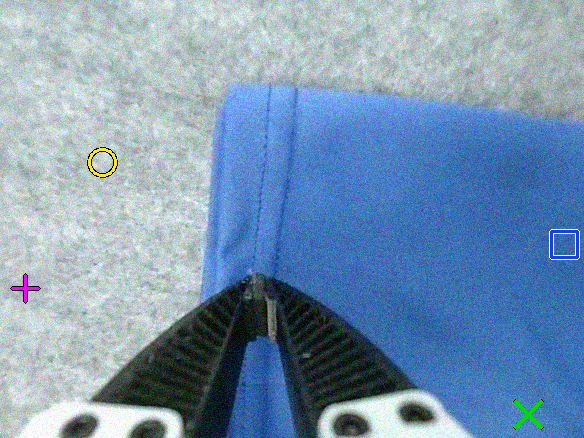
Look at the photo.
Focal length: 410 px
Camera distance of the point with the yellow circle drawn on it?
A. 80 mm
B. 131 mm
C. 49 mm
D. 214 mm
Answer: B
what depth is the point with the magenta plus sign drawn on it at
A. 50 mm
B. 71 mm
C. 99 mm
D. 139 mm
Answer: D
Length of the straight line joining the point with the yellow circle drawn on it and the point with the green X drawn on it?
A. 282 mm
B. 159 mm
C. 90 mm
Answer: B
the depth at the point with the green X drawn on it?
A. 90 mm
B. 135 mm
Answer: B
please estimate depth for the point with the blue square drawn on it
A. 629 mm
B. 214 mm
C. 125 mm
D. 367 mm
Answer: C
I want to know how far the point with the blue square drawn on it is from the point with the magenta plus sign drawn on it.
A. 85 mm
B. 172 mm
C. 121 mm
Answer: B
